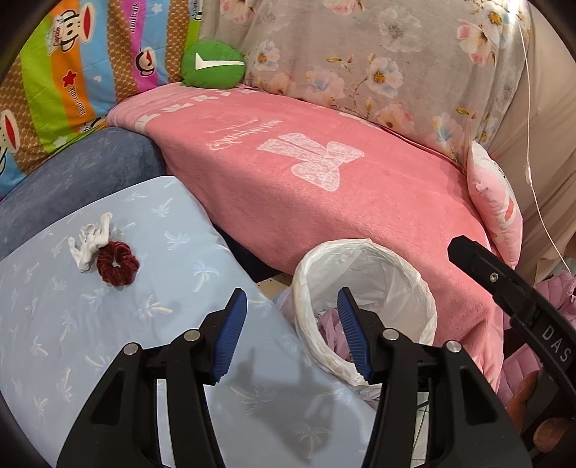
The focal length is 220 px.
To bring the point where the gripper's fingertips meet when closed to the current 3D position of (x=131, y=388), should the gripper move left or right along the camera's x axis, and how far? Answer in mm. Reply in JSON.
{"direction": "left", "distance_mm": 53}

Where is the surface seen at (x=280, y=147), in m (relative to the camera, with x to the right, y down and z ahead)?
(-0.030, -0.217, 0.512)

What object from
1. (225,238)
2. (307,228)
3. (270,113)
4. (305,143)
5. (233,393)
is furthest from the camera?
(270,113)

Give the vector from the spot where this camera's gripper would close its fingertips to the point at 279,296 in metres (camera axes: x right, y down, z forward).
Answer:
(-0.022, 0.067, 0.236)

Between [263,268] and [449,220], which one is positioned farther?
[263,268]

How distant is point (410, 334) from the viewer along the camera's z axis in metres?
0.324

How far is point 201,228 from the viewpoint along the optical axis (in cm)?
35.5

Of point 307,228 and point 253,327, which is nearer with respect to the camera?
point 253,327

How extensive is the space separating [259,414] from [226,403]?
0.127 ft

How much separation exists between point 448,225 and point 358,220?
266mm

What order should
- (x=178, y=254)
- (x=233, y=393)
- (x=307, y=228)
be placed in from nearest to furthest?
(x=233, y=393) → (x=178, y=254) → (x=307, y=228)

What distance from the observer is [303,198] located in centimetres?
41.7

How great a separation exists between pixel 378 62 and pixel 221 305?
964 millimetres

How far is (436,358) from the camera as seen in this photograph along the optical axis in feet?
0.213

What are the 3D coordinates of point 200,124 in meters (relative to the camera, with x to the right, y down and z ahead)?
(-0.268, -0.324, 0.545)

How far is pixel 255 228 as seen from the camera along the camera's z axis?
1.693 feet

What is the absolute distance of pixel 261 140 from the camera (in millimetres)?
519

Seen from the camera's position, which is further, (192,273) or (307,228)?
(307,228)

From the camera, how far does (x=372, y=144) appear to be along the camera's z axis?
65.0 cm

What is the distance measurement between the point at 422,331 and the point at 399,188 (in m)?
0.353

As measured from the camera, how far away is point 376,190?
1.541 ft

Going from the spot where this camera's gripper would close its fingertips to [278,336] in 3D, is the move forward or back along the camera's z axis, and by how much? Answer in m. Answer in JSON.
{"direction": "forward", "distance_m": 0.129}

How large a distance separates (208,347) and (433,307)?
0.362 meters

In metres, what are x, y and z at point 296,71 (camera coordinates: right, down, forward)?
(0.017, -0.772, 0.830)

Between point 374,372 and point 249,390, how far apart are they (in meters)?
0.207

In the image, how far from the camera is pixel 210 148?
0.468 meters

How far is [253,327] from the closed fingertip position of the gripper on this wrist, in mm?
162
